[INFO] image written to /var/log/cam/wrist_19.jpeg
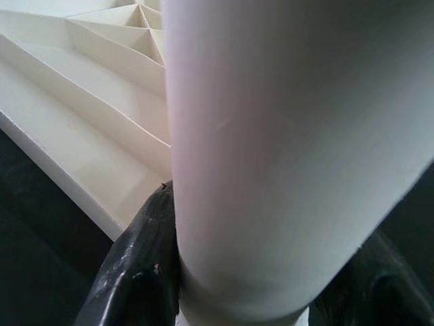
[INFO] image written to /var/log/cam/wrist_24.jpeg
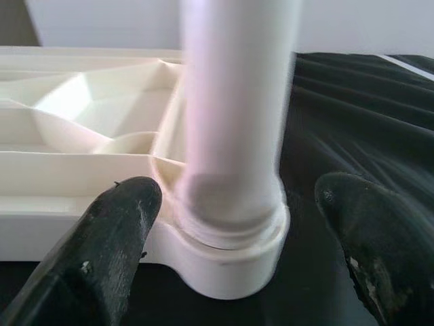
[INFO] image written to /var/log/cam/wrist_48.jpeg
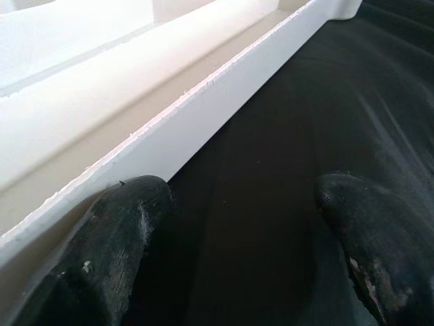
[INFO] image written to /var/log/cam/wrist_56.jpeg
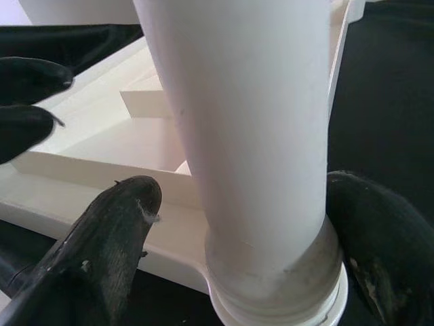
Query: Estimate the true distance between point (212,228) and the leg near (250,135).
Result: 3.6 centimetres
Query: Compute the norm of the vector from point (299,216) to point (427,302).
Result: 2.8 centimetres
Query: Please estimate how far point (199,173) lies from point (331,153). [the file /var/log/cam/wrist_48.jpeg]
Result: 7.0 centimetres
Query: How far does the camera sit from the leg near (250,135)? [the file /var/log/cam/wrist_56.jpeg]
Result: 5.5 centimetres
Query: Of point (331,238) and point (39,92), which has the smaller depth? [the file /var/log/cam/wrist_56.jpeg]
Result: Point (331,238)
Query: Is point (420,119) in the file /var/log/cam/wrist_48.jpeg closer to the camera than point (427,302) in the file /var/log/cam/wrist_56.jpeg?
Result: No
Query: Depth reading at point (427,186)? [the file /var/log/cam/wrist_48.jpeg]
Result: 12.5 centimetres
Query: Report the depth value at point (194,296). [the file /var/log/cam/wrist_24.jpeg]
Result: 13.2 centimetres
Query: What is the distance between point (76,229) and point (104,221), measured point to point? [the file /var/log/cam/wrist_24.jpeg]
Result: 0.6 centimetres
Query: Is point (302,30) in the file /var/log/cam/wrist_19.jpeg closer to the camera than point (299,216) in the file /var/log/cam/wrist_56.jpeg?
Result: Yes
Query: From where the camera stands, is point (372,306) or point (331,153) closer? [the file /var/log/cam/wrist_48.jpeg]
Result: Point (372,306)
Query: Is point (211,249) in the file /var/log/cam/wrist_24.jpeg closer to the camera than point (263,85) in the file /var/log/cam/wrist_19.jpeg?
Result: No
